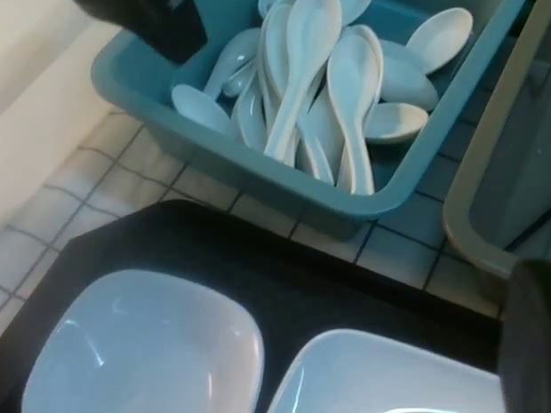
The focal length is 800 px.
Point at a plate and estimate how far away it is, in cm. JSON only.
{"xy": [154, 344], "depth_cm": 48.6}
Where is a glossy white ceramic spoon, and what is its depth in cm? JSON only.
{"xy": [438, 39], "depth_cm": 64.2}
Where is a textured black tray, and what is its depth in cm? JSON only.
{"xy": [308, 295], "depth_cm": 51.6}
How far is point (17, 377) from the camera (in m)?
0.457
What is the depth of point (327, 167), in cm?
55.3
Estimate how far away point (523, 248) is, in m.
0.539
